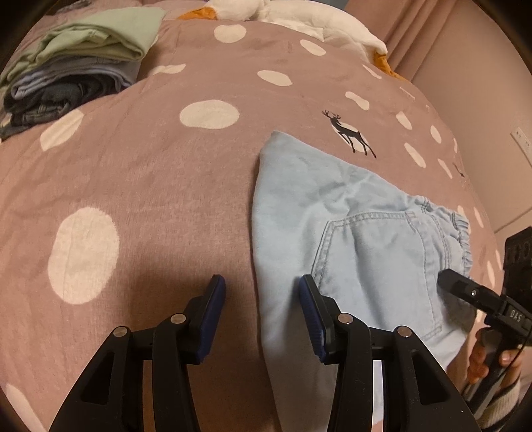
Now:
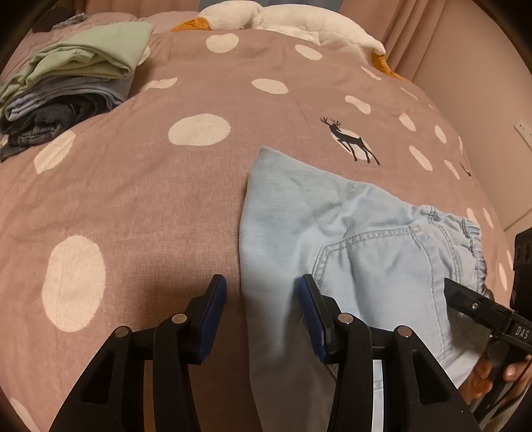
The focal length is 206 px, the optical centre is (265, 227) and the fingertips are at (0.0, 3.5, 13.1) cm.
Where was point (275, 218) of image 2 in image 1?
[285, 191]
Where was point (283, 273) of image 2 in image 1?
[291, 242]
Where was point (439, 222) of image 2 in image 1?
[431, 213]
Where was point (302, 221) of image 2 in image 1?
[309, 195]
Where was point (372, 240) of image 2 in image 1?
[373, 219]
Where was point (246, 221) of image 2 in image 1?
[259, 193]
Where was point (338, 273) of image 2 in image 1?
[342, 246]
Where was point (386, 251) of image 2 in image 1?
[385, 230]
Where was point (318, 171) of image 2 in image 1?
[323, 154]
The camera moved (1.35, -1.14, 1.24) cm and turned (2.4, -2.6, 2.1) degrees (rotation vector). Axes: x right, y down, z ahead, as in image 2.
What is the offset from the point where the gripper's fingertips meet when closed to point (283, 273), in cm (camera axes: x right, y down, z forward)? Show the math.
Match in image 1: (291, 242)
Lens distortion: too large to triangulate
Depth ≈ 11.7 cm
Right of the camera = (x - centre x) · depth / focal length = (283 - 265) · 11.7 / 206 = 1.0 cm
Down from the camera = (y - centre y) · depth / focal length = (273 - 227) · 11.7 / 206 = 2.6 cm
From the fingertips = (right, down, depth) - fingertips = (1.0, 2.6, 11.7) - (0.0, 3.5, 13.1) = (1.0, -0.9, -1.4) cm
If I closed now, would that point be between the fingertips? maybe
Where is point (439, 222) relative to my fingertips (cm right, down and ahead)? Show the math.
Match in image 1: (431, 213)
Lens distortion: too large to triangulate
Depth ≈ 13.3 cm
Right of the camera ≈ 15.4 cm
Down from the camera ≈ -0.4 cm
From the fingertips = (right, down, depth) - fingertips = (15.4, -0.4, 13.3) - (0.0, 3.5, 13.1) = (15.4, -3.9, 0.2) cm
If I closed now, would that point be between the fingertips? no
